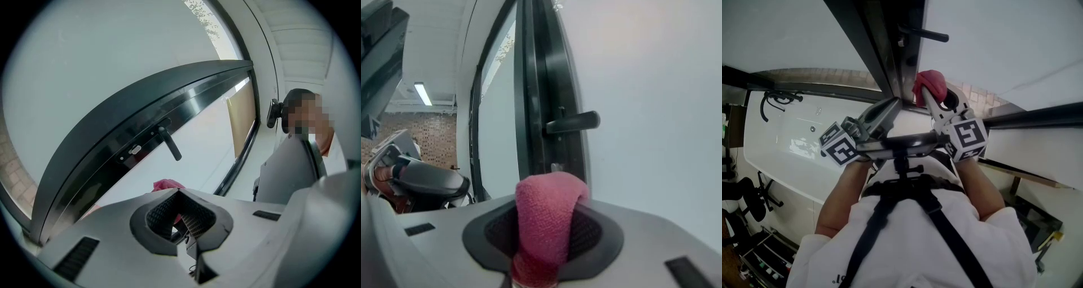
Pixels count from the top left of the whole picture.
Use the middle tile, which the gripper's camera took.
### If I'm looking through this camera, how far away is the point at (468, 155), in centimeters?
around 216 cm

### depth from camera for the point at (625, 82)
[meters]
around 0.16 m

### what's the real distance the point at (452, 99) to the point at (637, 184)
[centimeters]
around 380 cm

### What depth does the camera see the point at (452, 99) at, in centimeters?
around 260 cm

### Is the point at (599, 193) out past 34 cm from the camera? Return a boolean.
false

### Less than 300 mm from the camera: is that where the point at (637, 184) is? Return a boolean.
true

